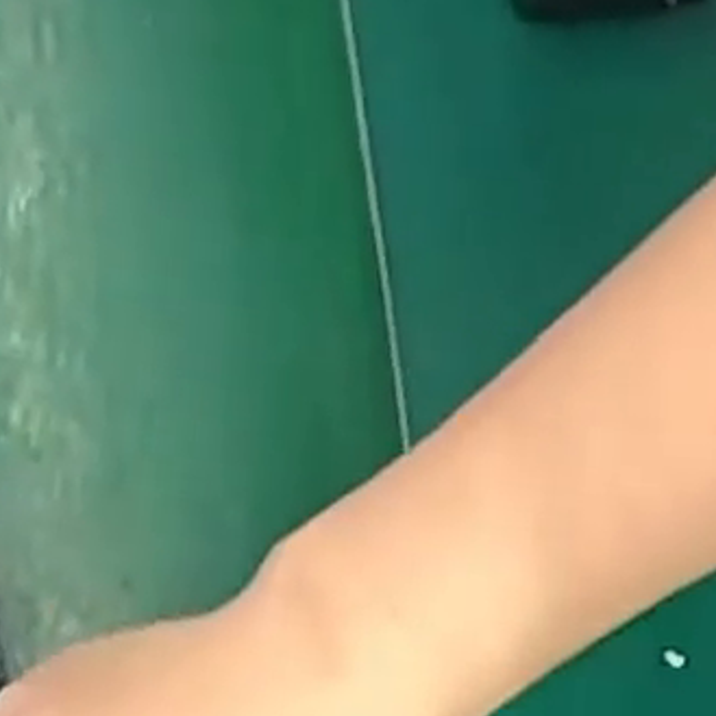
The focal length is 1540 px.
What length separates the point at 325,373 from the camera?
1.527 ft

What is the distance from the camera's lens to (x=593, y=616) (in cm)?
28.5

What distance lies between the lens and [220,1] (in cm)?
51.3

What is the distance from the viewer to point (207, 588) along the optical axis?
41.9 cm

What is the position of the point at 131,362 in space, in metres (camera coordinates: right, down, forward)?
(-0.065, 0.001, 0.439)

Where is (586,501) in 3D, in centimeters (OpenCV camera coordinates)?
(4.0, 2.6, 28.0)

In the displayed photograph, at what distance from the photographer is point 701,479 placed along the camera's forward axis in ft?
0.939

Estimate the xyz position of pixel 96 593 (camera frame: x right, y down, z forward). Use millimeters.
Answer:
(-71, 64, 411)

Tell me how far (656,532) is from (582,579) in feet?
0.054

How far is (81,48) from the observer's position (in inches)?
18.73

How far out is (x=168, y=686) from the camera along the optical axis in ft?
0.944

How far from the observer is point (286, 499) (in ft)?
1.435

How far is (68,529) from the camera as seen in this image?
0.416 metres
